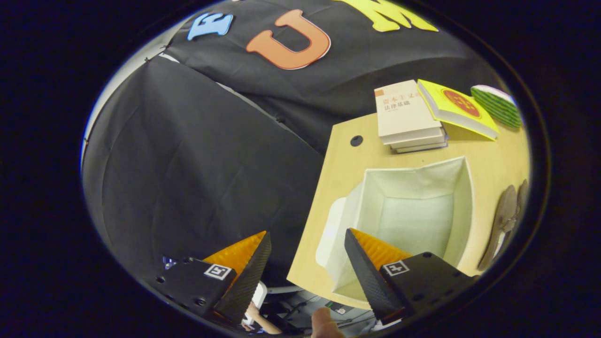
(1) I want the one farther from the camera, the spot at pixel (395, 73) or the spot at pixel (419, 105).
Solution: the spot at pixel (395, 73)
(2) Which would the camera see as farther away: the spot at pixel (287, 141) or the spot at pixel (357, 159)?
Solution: the spot at pixel (287, 141)
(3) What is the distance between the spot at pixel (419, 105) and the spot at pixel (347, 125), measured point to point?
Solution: 39.7cm
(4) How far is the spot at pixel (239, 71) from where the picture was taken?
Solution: 53.4cm
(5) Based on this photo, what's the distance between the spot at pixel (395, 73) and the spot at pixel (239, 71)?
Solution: 70.6cm
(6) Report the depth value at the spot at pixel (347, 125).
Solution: 65.7cm
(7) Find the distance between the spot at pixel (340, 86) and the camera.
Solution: 53.6cm
